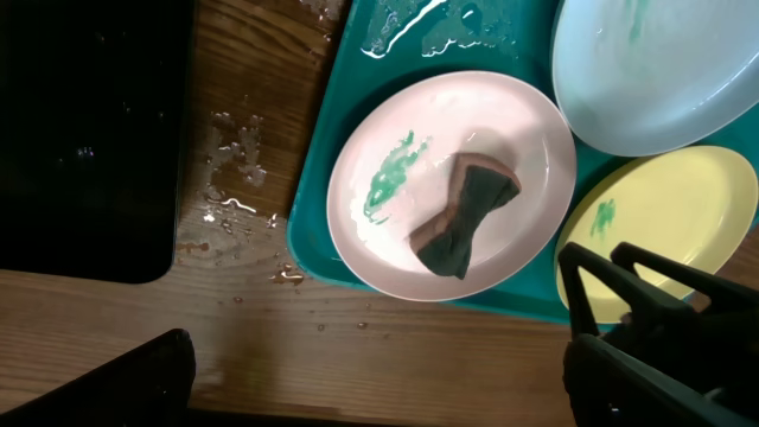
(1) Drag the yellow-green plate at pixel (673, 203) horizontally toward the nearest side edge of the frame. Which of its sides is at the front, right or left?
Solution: right
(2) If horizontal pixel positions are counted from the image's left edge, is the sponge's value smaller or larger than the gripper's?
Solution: larger
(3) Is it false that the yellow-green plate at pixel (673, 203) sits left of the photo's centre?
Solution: yes
